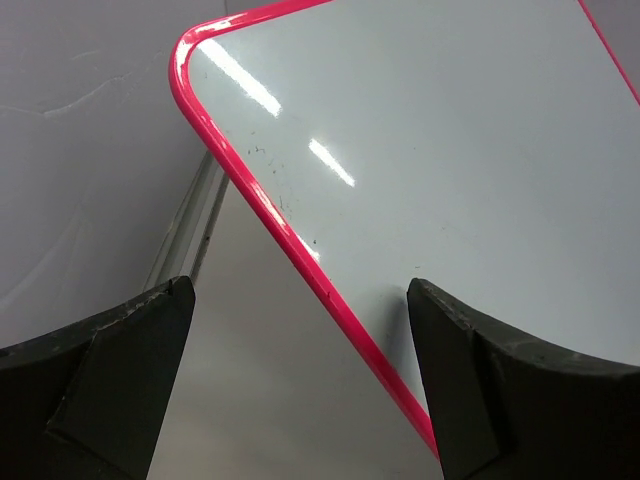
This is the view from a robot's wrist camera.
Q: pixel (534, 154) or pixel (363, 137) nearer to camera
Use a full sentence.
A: Between pixel (534, 154) and pixel (363, 137), the one that comes first in depth is pixel (363, 137).
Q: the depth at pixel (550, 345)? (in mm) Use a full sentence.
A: The z-distance from the camera to pixel (550, 345) is 86 millimetres.
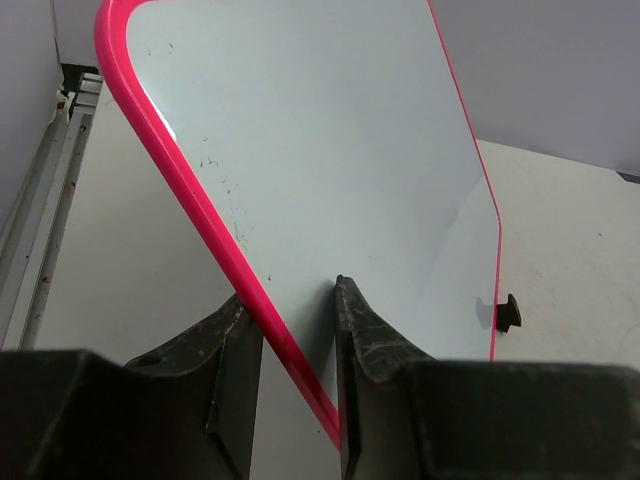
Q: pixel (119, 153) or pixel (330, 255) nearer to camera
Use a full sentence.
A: Between pixel (119, 153) and pixel (330, 255), the one that comes first in depth is pixel (330, 255).
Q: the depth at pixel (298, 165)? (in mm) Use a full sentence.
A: The z-distance from the camera to pixel (298, 165) is 151 millimetres.
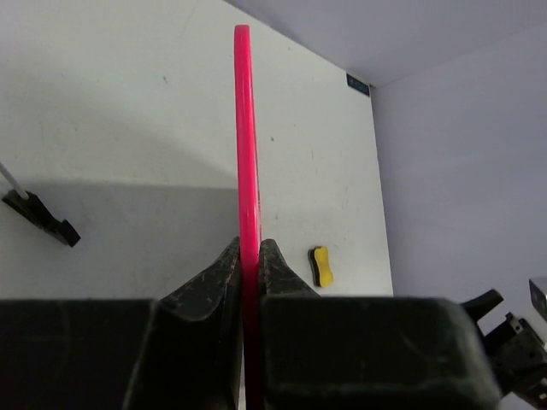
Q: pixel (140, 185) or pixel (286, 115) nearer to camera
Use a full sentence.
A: Between pixel (140, 185) and pixel (286, 115), the one that comes first in depth is pixel (140, 185).
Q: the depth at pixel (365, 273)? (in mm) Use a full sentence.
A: The z-distance from the camera to pixel (365, 273) is 747 millimetres.
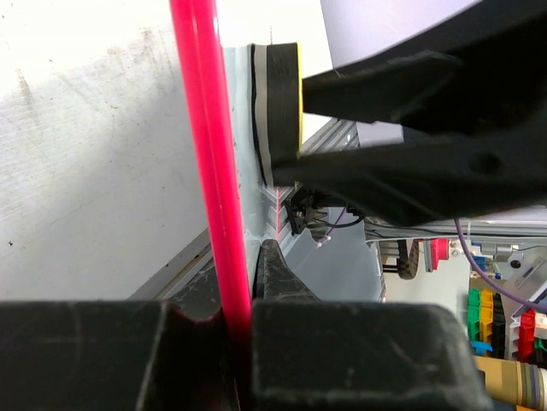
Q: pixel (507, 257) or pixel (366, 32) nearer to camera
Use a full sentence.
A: Between pixel (507, 257) and pixel (366, 32), the one that comes first in depth is pixel (366, 32).
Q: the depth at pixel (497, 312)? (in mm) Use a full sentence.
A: The z-distance from the camera to pixel (497, 312) is 2417 millimetres.
